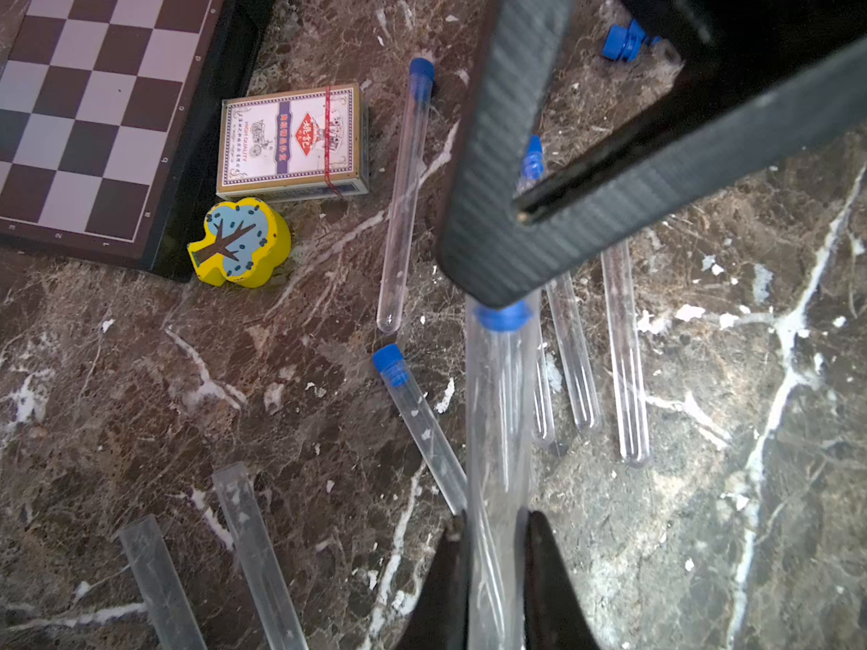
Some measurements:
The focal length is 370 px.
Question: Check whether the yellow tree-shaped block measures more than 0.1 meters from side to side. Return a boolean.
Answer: False

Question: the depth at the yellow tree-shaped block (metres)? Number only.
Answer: 0.220

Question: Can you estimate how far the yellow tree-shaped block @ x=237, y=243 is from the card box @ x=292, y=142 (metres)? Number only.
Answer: 0.065

